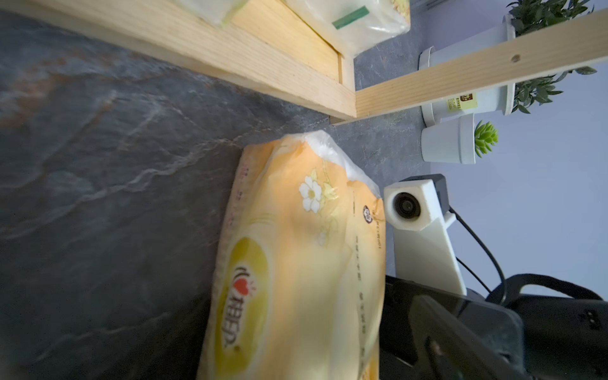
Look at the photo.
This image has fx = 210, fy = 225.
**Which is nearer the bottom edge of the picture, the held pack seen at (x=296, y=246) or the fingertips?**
the fingertips

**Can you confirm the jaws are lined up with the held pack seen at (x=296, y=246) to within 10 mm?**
no

